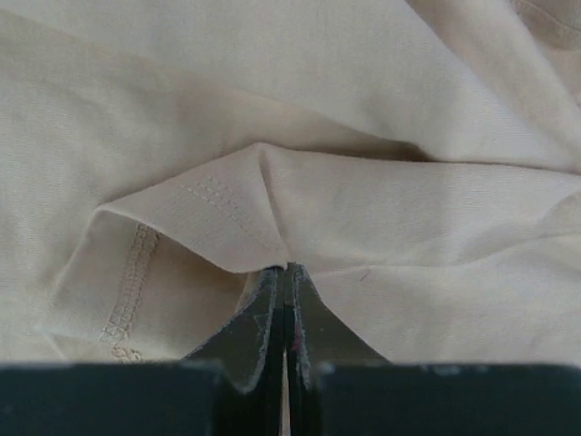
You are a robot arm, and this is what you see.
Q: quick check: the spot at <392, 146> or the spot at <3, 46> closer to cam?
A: spot at <3, 46>
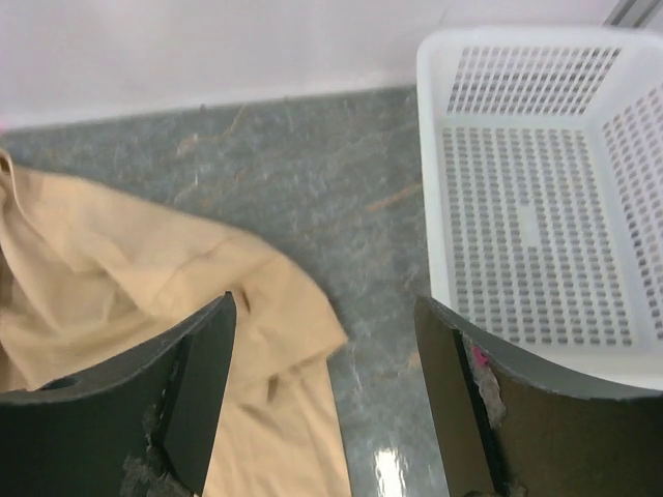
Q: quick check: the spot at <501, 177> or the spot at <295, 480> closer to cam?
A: spot at <295, 480>
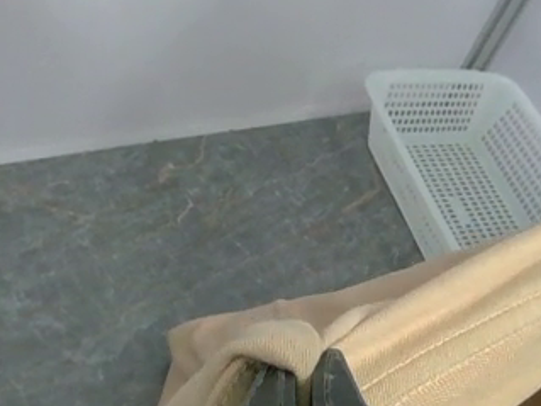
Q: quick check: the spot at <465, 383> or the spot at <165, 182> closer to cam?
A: spot at <465, 383>
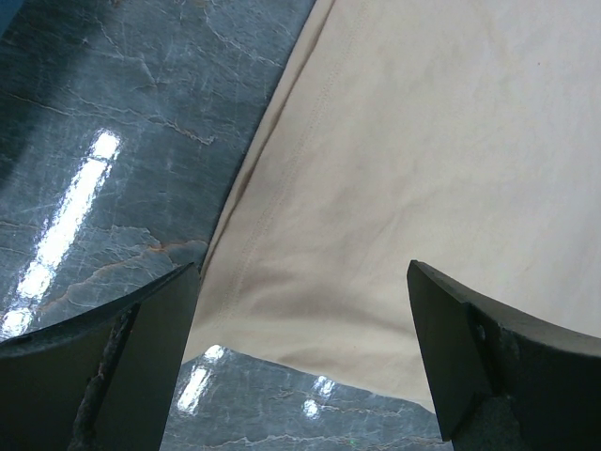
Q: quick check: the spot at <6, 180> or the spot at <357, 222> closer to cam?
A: spot at <6, 180>
